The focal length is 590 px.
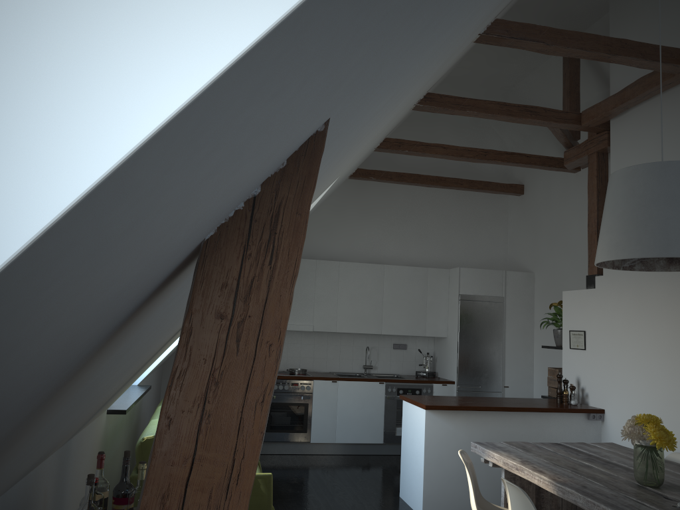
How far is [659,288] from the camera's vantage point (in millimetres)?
4696

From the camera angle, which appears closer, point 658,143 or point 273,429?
point 658,143

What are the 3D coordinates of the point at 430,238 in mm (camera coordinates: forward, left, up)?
(8359, -1287, 240)

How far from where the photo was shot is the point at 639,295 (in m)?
4.90

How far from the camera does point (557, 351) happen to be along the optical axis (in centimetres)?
715

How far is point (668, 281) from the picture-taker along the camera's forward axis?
4602 mm

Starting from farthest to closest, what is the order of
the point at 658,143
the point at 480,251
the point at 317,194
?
the point at 480,251 → the point at 658,143 → the point at 317,194

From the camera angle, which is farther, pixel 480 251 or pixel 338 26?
pixel 480 251

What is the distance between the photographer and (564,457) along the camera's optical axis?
373 centimetres

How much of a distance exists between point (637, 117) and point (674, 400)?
2.38 metres

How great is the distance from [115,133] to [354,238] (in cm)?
781

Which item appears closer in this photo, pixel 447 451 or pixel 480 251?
pixel 447 451

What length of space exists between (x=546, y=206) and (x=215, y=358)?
741 centimetres

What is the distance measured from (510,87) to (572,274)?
103 inches

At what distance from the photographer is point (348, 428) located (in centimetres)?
708

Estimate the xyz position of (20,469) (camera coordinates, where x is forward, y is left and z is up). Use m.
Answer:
(1.61, 0.87, -0.58)

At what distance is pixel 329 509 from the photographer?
497 cm

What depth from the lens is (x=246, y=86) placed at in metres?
0.40

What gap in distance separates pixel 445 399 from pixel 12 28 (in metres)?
5.41

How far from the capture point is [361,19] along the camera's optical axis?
0.53 metres

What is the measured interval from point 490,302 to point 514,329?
19.3 inches

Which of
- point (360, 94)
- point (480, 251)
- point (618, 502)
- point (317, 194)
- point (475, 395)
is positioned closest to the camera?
point (360, 94)

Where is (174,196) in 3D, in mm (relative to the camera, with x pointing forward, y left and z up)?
(490, 138, 49)
